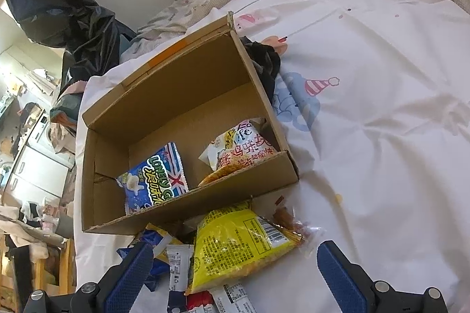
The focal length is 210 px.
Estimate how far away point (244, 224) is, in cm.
19.2
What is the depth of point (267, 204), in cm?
23.2
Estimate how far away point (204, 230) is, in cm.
19.6
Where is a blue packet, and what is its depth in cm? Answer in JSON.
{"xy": [158, 180], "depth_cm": 27.7}
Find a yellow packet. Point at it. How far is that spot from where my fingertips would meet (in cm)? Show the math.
Where the fingertips would meet: pixel (236, 242), depth ≈ 12.9 cm
Yellow packet: pixel (236, 241), depth ≈ 18.5 cm
Ahead = object depth - fingertip depth = 18.5 - 12.9 = 5.6 cm
Right of the fingertips ≈ 0.1 cm
Down from the fingertips ≈ 1.5 cm
Straight-line distance = √(ahead² + right² + down²) = √(5.6² + 0.1² + 1.5²) = 5.8 cm
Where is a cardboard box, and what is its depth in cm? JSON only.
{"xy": [200, 87], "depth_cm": 29.0}
